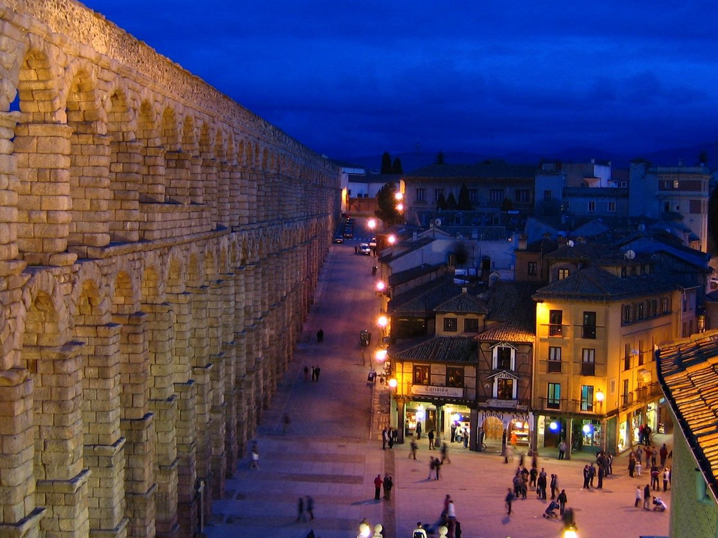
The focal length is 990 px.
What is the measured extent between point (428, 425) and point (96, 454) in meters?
30.3

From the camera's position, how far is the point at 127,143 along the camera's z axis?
27.9m

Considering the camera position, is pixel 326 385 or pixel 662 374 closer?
pixel 662 374

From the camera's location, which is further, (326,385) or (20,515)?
(326,385)

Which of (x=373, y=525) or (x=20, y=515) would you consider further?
(x=373, y=525)

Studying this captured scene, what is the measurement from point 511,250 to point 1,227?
61821 millimetres

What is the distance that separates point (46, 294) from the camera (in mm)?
21015

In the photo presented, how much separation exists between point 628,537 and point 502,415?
1381cm

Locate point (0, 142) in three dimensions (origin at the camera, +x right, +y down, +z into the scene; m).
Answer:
(-6.75, -2.39, 18.54)

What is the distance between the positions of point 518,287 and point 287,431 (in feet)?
52.5

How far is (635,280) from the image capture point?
53.7 metres

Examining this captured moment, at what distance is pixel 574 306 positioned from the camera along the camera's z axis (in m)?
50.7

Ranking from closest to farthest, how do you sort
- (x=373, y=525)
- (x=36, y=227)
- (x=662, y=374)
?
(x=662, y=374) < (x=36, y=227) < (x=373, y=525)

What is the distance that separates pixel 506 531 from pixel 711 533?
24606 millimetres

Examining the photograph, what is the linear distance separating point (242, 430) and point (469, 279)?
80.1 ft

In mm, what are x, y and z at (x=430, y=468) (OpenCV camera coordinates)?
(3422, 9546, 47393)

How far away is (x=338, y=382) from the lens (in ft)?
211

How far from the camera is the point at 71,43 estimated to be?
22.2 m

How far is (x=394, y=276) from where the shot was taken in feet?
235

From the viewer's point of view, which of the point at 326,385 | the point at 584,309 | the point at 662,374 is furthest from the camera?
the point at 326,385

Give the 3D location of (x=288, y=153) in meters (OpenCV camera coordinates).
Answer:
(-4.91, -8.02, 68.70)

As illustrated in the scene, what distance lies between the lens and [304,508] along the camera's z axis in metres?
39.6

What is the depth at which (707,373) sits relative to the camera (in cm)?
1687
